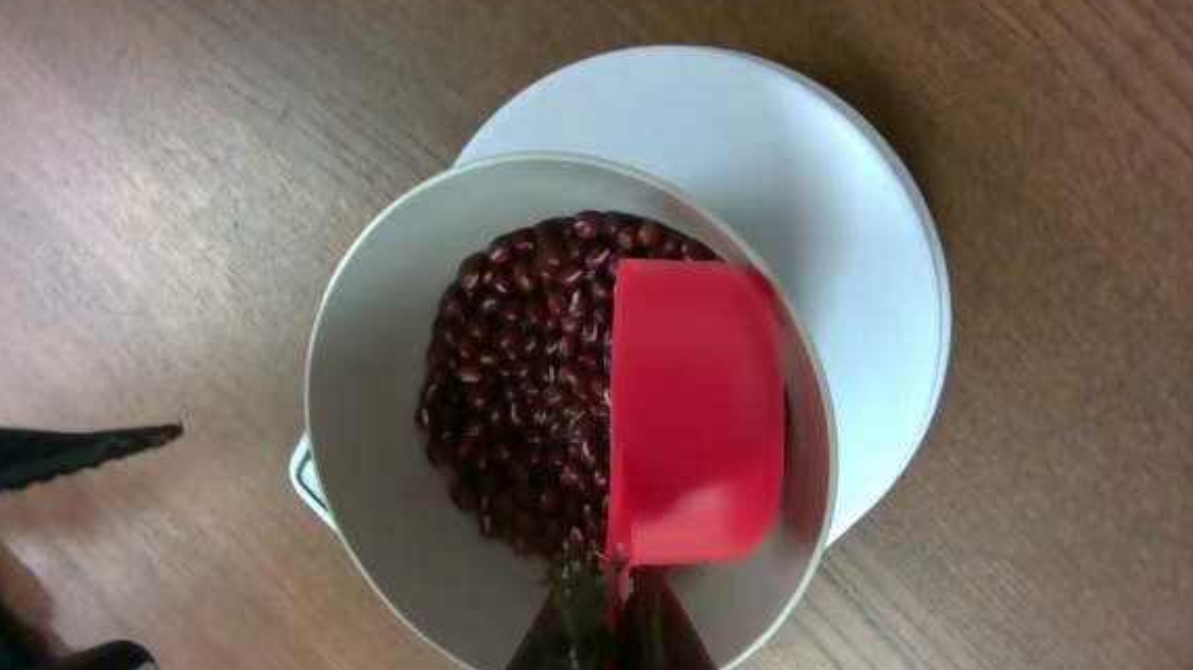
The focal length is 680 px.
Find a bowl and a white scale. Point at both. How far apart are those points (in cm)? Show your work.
Bowl: at (458, 587), depth ≈ 16.6 cm
White scale: at (700, 113), depth ≈ 16.5 cm
Offset in the image plane ≈ 13.0 cm
Depth offset = 16.6 − 16.5 = 0.1 cm
Total distance = √(offset in the image plane² + depth offset²) = √(13.0² + 0.1²) = 13.0 cm
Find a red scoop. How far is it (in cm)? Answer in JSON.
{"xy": [696, 360], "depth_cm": 10.0}
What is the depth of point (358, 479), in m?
0.161
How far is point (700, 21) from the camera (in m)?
0.197
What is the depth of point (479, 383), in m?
0.168
